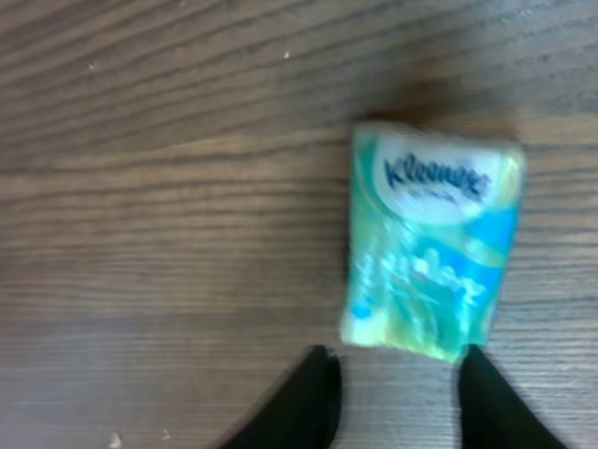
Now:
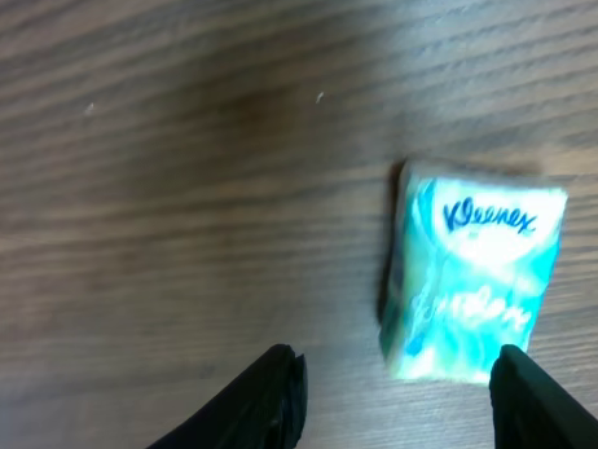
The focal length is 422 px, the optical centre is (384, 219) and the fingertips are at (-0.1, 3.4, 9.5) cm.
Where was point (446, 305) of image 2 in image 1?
[393, 268]
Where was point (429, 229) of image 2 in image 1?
[370, 186]
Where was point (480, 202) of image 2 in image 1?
[422, 158]
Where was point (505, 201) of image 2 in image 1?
[449, 158]
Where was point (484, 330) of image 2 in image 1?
[435, 300]
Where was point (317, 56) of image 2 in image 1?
[283, 14]
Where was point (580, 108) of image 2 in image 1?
[558, 68]
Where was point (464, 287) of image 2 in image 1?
[409, 250]
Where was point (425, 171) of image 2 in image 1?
[369, 127]
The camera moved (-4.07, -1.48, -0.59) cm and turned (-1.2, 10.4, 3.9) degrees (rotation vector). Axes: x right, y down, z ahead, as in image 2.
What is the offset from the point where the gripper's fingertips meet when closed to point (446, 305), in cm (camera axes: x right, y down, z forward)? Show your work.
Match in image 1: (393, 268)
Lens distortion: small
With the camera's turn undone = (393, 268) rotated by (1.2, -10.4, -3.9) degrees = (319, 261)
Shift in x = 319 − 446 = -127 px
Pixels from centre = 319 − 384 = -65 px
Depth = (focal length × move right − pixels from centre × move ahead) ÷ shift = (422 × (-4.07) − (-65) × (-0.59)) ÷ (-127) = (-1717.54 − 38.35) ÷ (-127) = -1755.89 ÷ (-127) = 13.8 cm
Right of the camera = (x − centre x) × depth ÷ focal length = (446 − 384) × 13.8 ÷ 422 = 2.0 cm
Down from the camera = (y − centre y) × depth ÷ focal length = (305 − 219) × 13.8 ÷ 422 = 2.8 cm
From the fingertips = (right, down, depth) − fingertips = (2.0, 2.8, 13.8) − (-0.1, 3.4, 9.5) = (2.1, -0.6, 4.3) cm
If I closed now, would that point be between the fingertips? no
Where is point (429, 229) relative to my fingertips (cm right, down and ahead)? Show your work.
Match in image 1: (370, 186)
Lens distortion: small
With the camera's turn undone = (370, 186) rotated by (1.2, -10.4, -3.9) degrees = (289, 180)
Shift in x = 289 − 429 = -140 px
Pixels from centre = 289 − 384 = -95 px
Depth = (focal length × move right − pixels from centre × move ahead) ÷ shift = (422 × (-4.07) − (-95) × (-0.59)) ÷ (-140) = (-1717.54 − 56.05) ÷ (-140) = -1773.59 ÷ (-140) = 12.7 cm
Right of the camera = (x − centre x) × depth ÷ focal length = (429 − 384) × 12.7 ÷ 422 = 1.4 cm
Down from the camera = (y − centre y) × depth ÷ focal length = (229 − 219) × 12.7 ÷ 422 = 0.3 cm
From the fingertips = (right, down, depth) − fingertips = (1.4, 0.3, 12.7) − (-0.1, 3.4, 9.5) = (1.5, -3.1, 3.2) cm
If I closed now, would that point be between the fingertips? no
